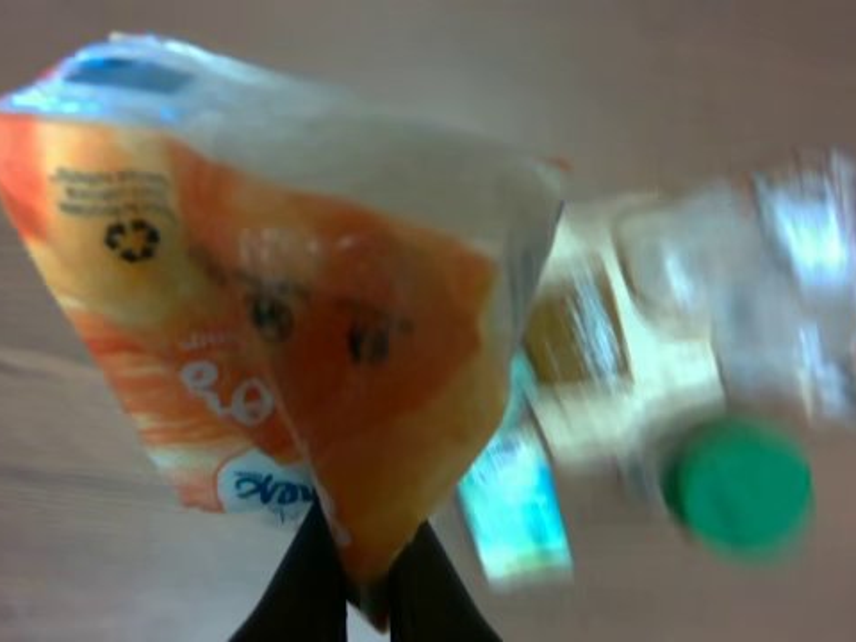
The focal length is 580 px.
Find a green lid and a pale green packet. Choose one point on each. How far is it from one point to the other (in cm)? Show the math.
Green lid: at (735, 480), depth ≈ 28.6 cm
Pale green packet: at (509, 502), depth ≈ 34.1 cm
Gap across the image ≈ 10.5 cm
Depth gap = 34.1 − 28.6 = 5.5 cm
Straight-line distance = √(gap across the image² + depth gap²) = √(10.5² + 5.5²) = 11.9 cm
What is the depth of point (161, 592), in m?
0.361
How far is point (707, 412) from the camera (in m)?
0.367
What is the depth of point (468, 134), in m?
0.363
